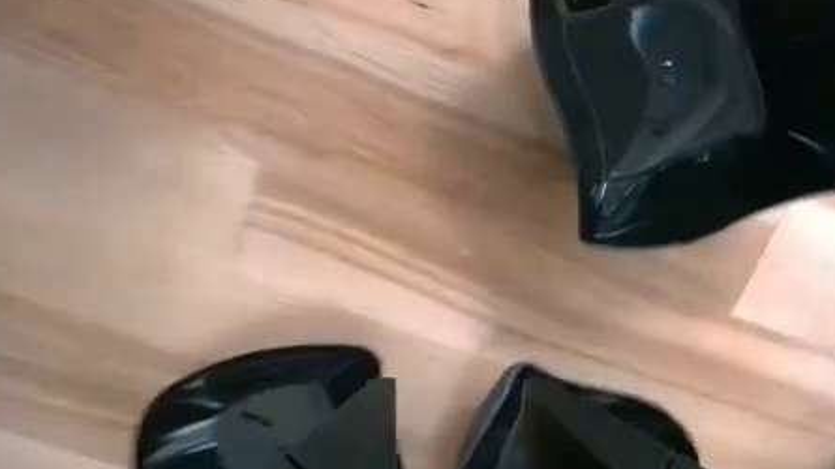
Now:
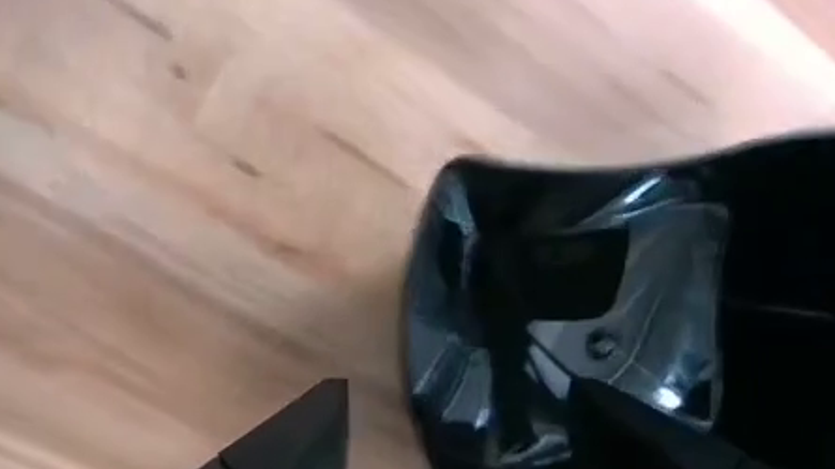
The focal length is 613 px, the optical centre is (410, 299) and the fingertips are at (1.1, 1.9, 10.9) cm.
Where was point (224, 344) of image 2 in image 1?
[423, 124]
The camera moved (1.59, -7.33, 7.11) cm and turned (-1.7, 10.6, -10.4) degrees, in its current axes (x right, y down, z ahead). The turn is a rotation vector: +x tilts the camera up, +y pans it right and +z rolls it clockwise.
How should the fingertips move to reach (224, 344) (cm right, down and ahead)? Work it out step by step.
In image 1: (423, 124)
Lens distortion: small
Corrected for the turn = (423, 124) rotated by (1.7, -10.6, 10.4) degrees = (343, 98)
Parallax in y = 98 - 344 = -246 px
Pixels from centre = 98 - 299 = -201 px
Depth = (focal length × move down - pixels from centre × move ahead) / parallax = (613 × (-7.33) - (-201) × 7.11) / (-246) = (-4493.29 - (-1429.11)) / (-246) = -3064.18 / (-246) = 12.5 cm
Right of the camera = (x - centre x) × depth / focal length = (224 - 410) × 12.5 / 613 = -3.8 cm
Down from the camera = (y - centre y) × depth / focal length = (344 - 299) × 12.5 / 613 = 0.9 cm
Offset = (right, down, depth) - fingertips = (-3.8, 0.9, 12.5) - (1.1, 1.9, 10.9) = (-4.9, -1.0, 1.6) cm
Between the fingers? no
